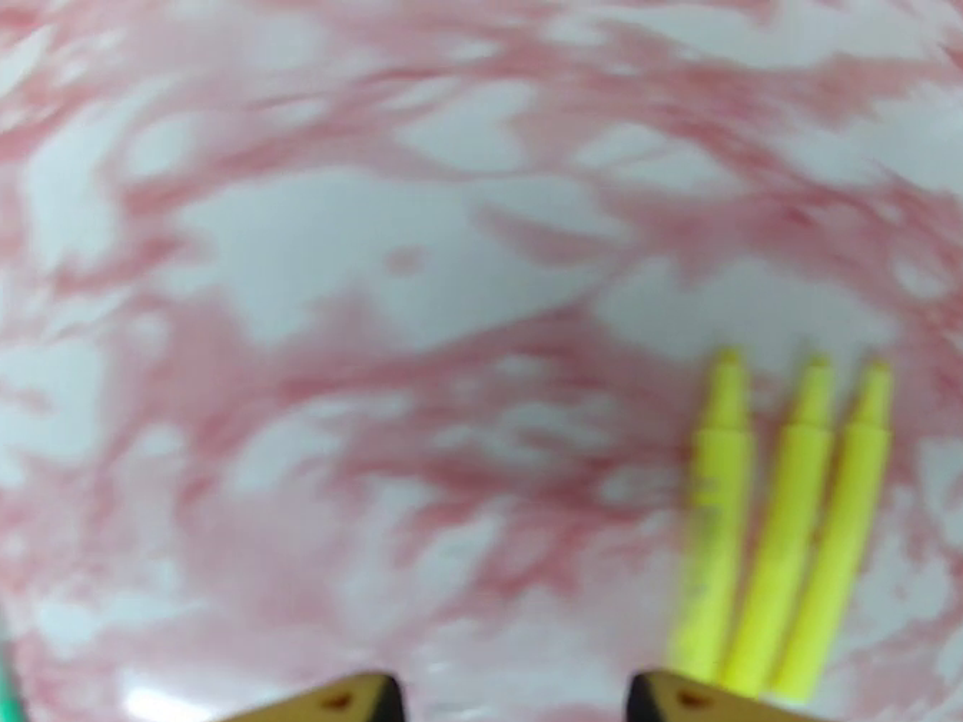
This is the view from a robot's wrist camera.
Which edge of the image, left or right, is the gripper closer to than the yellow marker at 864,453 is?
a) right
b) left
b
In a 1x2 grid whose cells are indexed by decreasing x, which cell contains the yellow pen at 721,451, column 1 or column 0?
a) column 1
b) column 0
b
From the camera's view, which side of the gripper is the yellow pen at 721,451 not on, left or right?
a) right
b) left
b
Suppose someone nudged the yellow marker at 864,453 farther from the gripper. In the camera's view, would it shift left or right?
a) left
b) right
b
